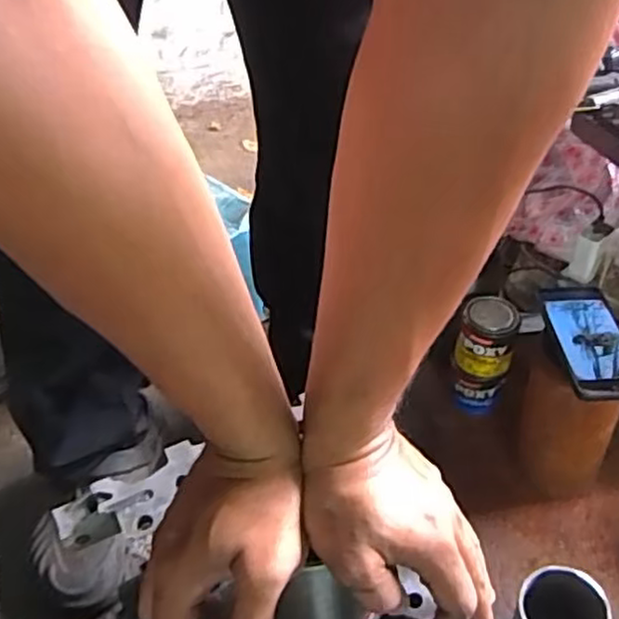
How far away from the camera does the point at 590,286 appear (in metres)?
0.763

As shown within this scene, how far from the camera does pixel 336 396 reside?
32.6cm

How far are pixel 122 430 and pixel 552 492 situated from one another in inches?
19.10

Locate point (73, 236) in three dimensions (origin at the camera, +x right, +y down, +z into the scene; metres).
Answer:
(-0.081, -0.025, 0.257)

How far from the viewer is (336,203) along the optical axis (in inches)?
11.58

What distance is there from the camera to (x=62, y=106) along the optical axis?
0.791ft

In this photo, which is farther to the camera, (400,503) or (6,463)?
(6,463)

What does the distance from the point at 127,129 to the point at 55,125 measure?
0.028 metres

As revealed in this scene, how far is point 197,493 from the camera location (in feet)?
1.180

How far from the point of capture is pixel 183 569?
34.0 centimetres

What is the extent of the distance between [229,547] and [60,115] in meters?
0.204

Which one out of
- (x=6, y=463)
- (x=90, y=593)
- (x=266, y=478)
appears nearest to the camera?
(x=266, y=478)

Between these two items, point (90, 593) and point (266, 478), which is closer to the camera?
point (266, 478)

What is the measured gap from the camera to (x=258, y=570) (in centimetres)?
33.1

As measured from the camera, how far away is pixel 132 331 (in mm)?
292

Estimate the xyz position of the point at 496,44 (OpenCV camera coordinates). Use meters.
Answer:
(0.059, -0.082, 0.212)

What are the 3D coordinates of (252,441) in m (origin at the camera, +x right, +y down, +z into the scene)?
(-0.026, 0.065, 0.342)

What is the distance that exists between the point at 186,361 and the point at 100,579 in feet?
1.615

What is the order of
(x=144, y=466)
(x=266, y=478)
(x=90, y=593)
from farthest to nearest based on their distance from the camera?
(x=144, y=466) > (x=90, y=593) > (x=266, y=478)

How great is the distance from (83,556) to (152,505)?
0.263 m

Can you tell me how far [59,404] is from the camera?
68.6 cm

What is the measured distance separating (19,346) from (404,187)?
516 mm
